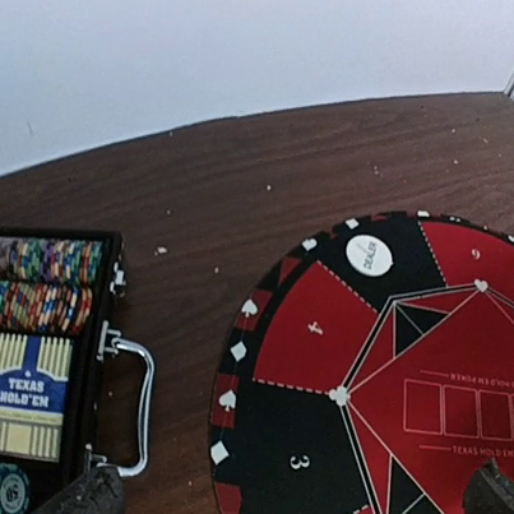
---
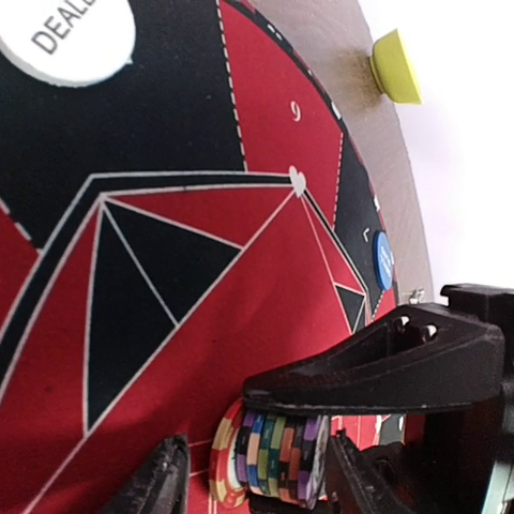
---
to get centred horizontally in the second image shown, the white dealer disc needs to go right.
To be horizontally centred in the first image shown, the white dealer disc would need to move left.
